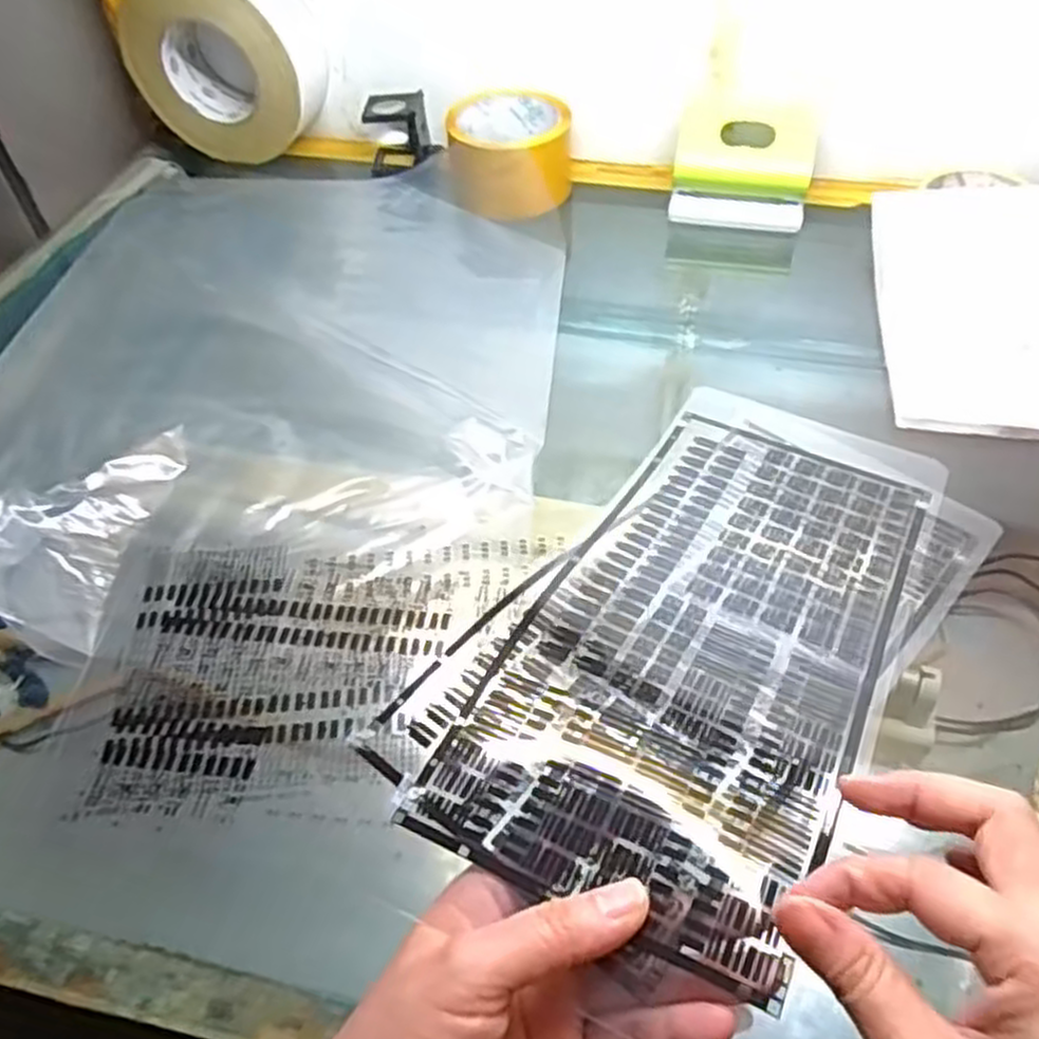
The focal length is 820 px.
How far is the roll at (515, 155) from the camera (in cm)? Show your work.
Opposite edges: (508, 89), (508, 222)
True size ≈ 10.2 cm
Size in pixels = 222 - 89 = 133 px
Depth = focal length × true size / size in pixels = 820 × 10.2 / 133 = 62.9 cm
